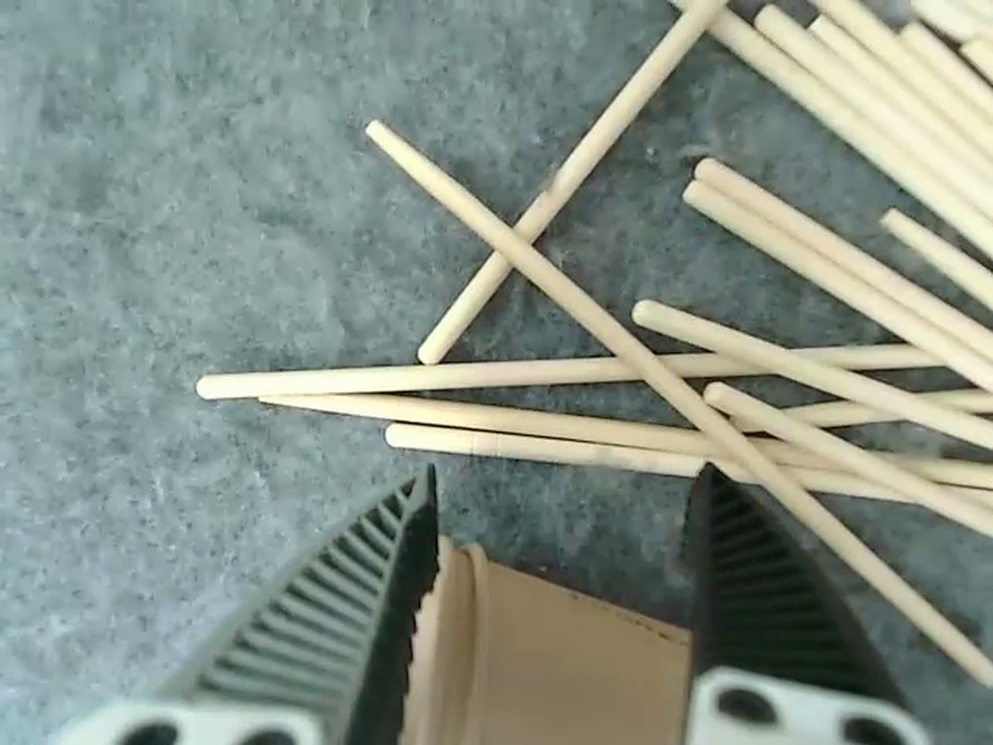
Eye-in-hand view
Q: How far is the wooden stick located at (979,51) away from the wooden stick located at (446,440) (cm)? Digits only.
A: 14.2
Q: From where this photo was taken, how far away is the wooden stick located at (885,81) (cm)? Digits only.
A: 14.9
